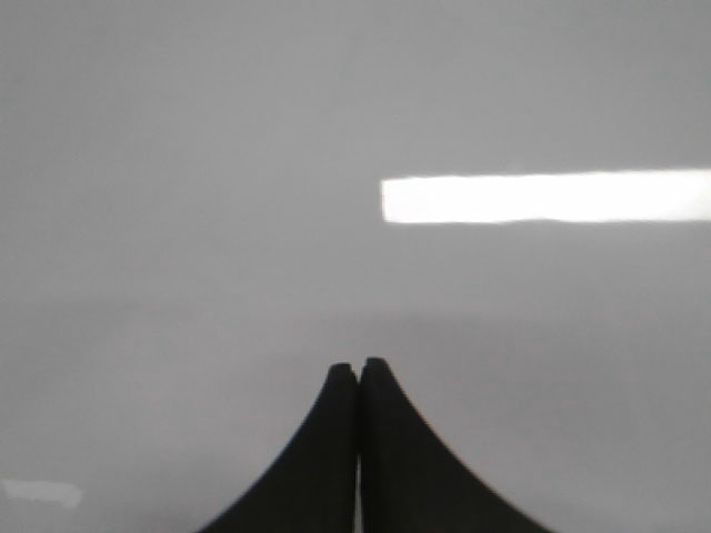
Distance of the spot at x=363, y=511 from the lens? [mm] Just the number.
Answer: 103
Depth to the spot at x=231, y=222, please. [mm] Just the number.
Answer: 204
Nearer to camera: the spot at x=471, y=435, or the spot at x=434, y=104?
Answer: spot at x=471, y=435
camera to the spot at x=528, y=234 distance pls
[mm] Just the number.
Answer: 180
Check which of the spot at x=286, y=201 and the spot at x=619, y=516 is farther from the camera.
Answer: spot at x=286, y=201
